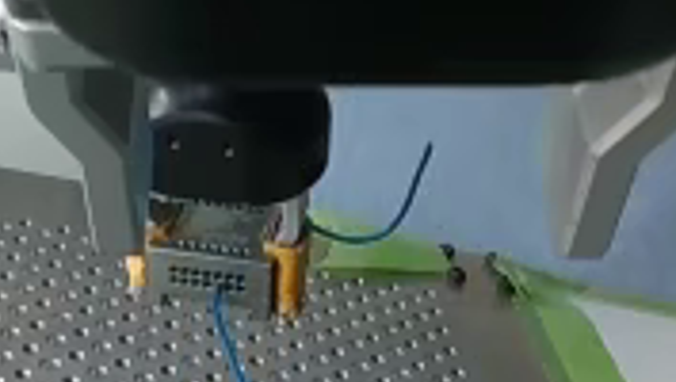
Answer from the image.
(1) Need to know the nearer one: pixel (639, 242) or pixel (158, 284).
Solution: pixel (158, 284)
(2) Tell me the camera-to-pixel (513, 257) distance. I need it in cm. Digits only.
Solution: 73.4
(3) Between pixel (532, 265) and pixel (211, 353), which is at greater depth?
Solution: pixel (532, 265)
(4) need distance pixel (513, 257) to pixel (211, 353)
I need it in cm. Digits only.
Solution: 26.9
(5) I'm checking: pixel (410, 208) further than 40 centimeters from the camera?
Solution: yes
